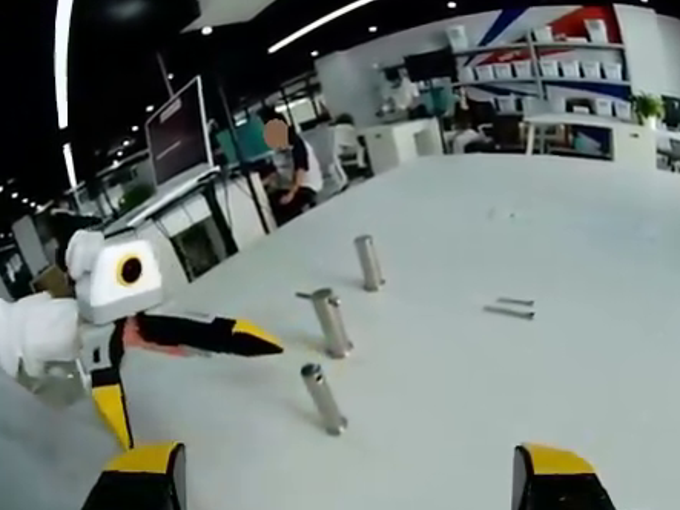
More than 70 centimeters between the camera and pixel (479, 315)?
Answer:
No
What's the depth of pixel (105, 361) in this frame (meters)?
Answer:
0.174
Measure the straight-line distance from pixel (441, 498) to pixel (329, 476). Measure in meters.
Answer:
0.075
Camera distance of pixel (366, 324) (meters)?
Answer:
0.322
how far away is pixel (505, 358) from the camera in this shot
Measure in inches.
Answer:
9.0
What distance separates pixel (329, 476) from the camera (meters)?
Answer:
0.176
